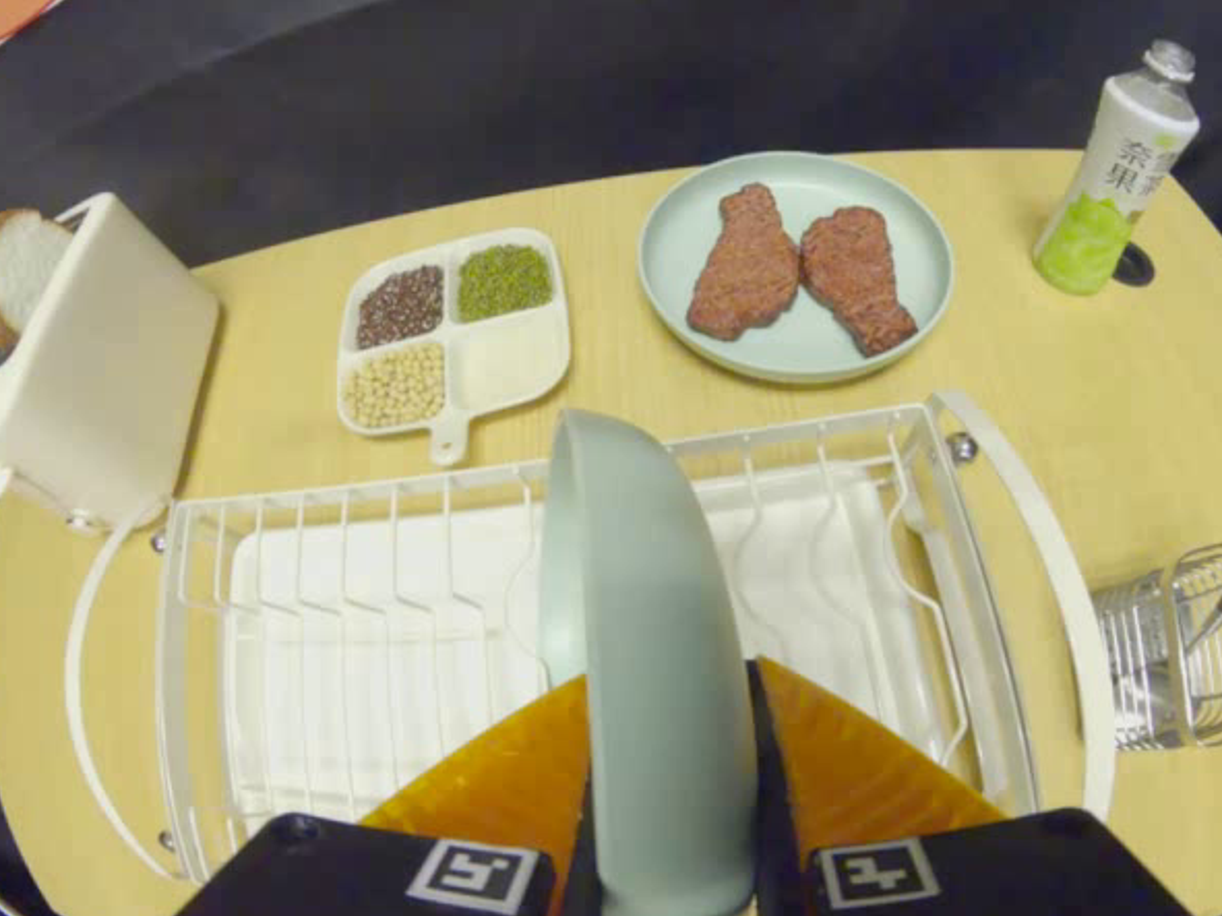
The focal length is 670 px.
What's the actual width across the pale green ceramic plate at pixel x=801, y=348? I need it in cm. Just the number. 21.2
Give me the range from the camera to the pale green ceramic plate at pixel x=801, y=348. I need it in cm. Just the number. 40.7
